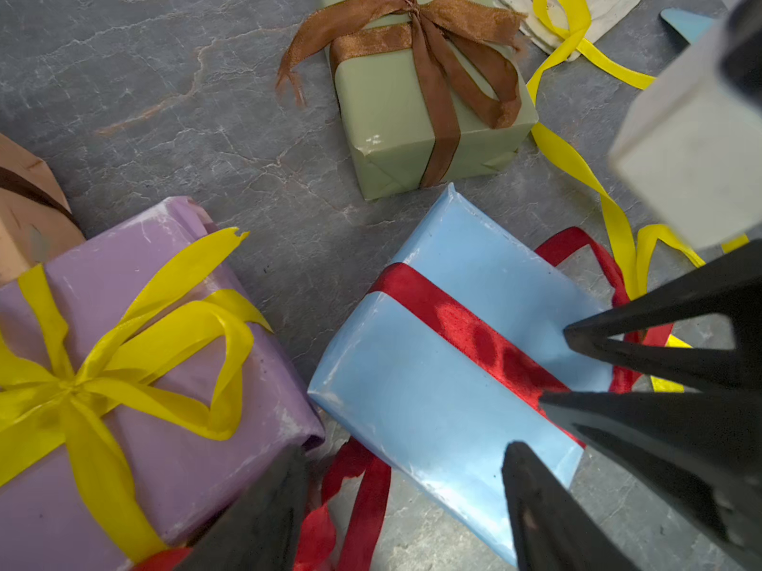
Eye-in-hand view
**Question:** The gripper should back off from the yellow bow seen at (70,391); which way should it move sideways?
**Answer:** right

**Question:** As the image shows it, is the lilac box seen at (173,469) left or right of the olive box seen at (392,108)?
**Answer:** left

**Question:** In the photo, do the fingertips sit to the right or to the left of the loose yellow ribbon seen at (620,236)?
**Answer:** left

**Question:** If the robot picked up the olive box seen at (392,108) and set it down at the yellow bow seen at (70,391), would the object move farther from the camera or closer to the camera?
**Answer:** closer

**Question:** In the photo, compared with the loose yellow ribbon seen at (620,236), is the olive box seen at (392,108) down or up?
**Answer:** up

**Question:** i need to know: does the lilac box seen at (173,469) go farther from the camera or closer to the camera when it's moved to the loose yellow ribbon seen at (620,236)?
**Answer:** farther

**Question:** From the yellow bow seen at (70,391), is the loose yellow ribbon seen at (620,236) down or up in the frame?
**Answer:** up

**Question:** Gripper should approach the lilac box seen at (173,469). Up or down in the image?
**Answer:** down

